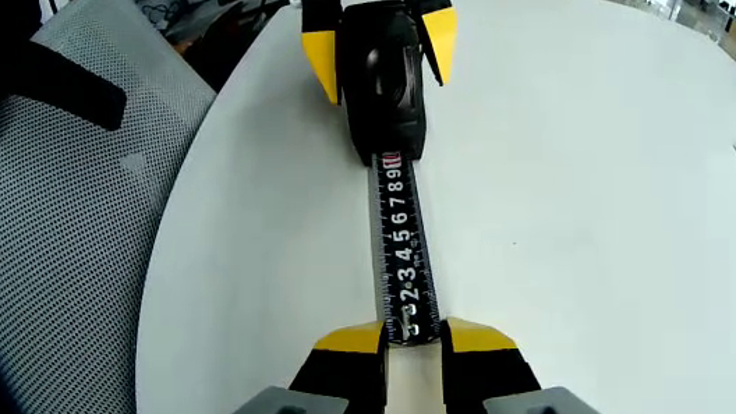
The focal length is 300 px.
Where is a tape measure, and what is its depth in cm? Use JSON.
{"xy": [410, 307], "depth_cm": 12.0}
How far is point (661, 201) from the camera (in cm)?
15.4
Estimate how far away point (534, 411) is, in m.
0.05
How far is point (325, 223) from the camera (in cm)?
16.1
